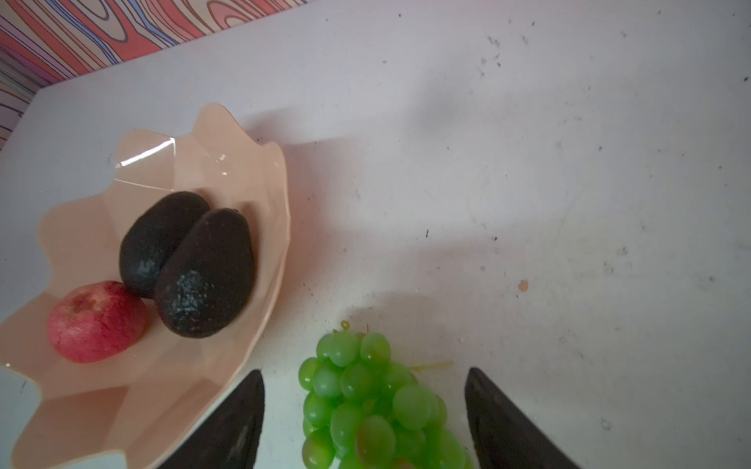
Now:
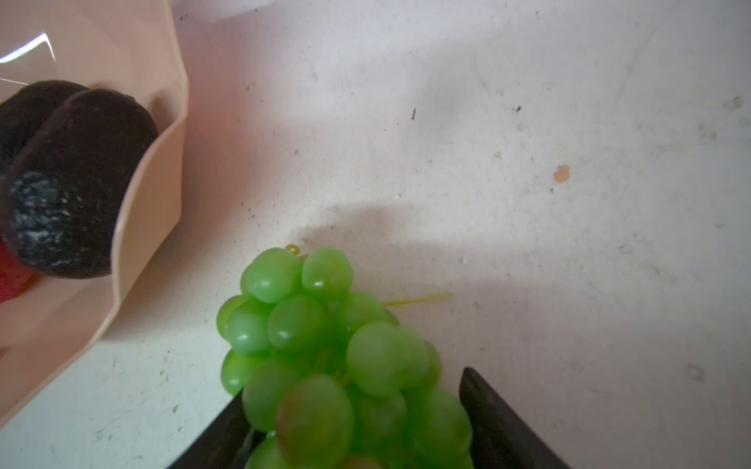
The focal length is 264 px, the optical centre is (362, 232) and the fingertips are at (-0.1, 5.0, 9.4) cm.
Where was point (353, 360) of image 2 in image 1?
[397, 408]
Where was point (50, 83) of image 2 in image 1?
[180, 195]
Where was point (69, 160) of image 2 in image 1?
[209, 262]
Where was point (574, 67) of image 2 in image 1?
[530, 215]
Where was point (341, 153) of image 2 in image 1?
[377, 255]
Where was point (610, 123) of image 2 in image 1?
[552, 255]
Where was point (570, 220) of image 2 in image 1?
[529, 317]
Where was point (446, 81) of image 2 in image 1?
[449, 213]
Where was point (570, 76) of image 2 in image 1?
[527, 220]
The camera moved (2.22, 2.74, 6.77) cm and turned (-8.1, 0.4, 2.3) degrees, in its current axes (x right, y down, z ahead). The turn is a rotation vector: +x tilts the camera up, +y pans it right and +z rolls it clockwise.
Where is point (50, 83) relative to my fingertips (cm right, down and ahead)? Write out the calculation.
Match in image 1: (180, 195)
Lens distortion: small
Corrected for the turn = (180, 195) rotated by (8.1, -0.4, -2.3) degrees = (170, 163)
Parallax in x = 170 − 50 = 120 px
Pixels from centre = 170 − 362 = -192 px
Depth = (focal length × move right − pixels from centre × move ahead) ÷ parallax = (264 × 2.22 − (-192) × 6.77) ÷ 120 = (586.08 − (-1299.84)) ÷ 120 = 1885.92 ÷ 120 = 15.7 cm
Right of the camera ≈ -18.7 cm
Down from the camera ≈ -8.4 cm
From the fingertips = (right, down, depth) − fingertips = (-18.7, -8.4, 15.7) − (-0.1, 5.0, 9.4) = (-18.6, -13.4, 6.3) cm
Between the fingers? no
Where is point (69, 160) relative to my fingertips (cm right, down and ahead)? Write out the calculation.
Match in image 1: (209, 262)
Lens distortion: small
Corrected for the turn = (209, 262) rotated by (8.1, -0.4, -2.3) degrees = (208, 231)
Parallax in x = 208 − 69 = 139 px
Pixels from centre = 208 − 362 = -154 px
Depth = (focal length × move right − pixels from centre × move ahead) ÷ parallax = (264 × 2.22 − (-154) × 6.77) ÷ 139 = (586.08 − (-1042.58)) ÷ 139 = 1628.66 ÷ 139 = 11.7 cm
Right of the camera ≈ -13.0 cm
Down from the camera ≈ -3.0 cm
From the fingertips = (right, down, depth) − fingertips = (-13.0, -3.0, 11.7) − (-0.1, 5.0, 9.4) = (-12.9, -8.0, 2.3) cm
Between the fingers? no
